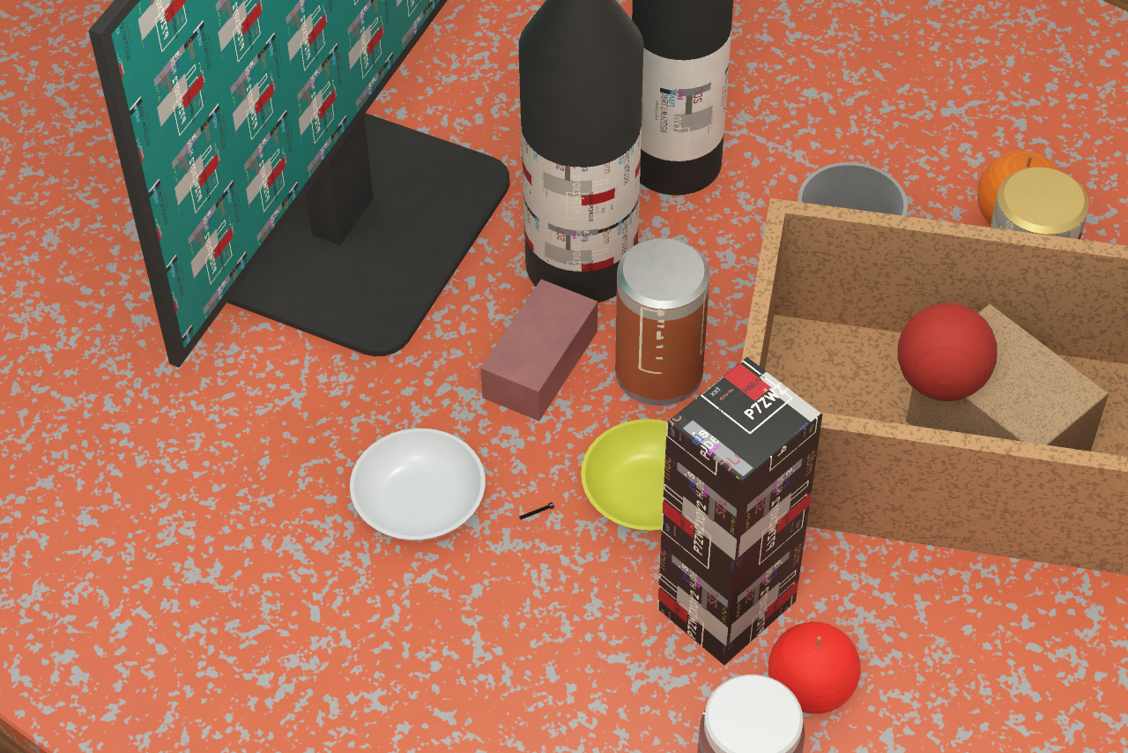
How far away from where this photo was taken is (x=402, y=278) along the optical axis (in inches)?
67.12

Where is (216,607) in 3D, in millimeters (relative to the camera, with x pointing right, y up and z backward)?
(-243, -161, -1536)

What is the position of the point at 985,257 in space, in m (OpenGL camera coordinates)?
(0.306, 0.086, -1.594)

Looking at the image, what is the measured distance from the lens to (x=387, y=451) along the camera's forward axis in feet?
5.24

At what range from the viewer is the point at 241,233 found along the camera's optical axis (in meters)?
1.53

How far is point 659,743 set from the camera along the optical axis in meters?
1.47

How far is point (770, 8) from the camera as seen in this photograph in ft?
6.24

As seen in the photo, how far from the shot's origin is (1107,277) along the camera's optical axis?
158.6 centimetres

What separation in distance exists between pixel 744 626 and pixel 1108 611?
0.853ft

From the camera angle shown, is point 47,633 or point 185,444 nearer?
point 47,633

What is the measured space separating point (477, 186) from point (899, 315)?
0.35m

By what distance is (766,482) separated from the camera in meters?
1.36

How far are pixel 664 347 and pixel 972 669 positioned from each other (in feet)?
1.02

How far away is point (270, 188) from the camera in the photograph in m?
1.55

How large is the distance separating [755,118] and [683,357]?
0.31 metres

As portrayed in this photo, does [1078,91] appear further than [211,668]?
Yes
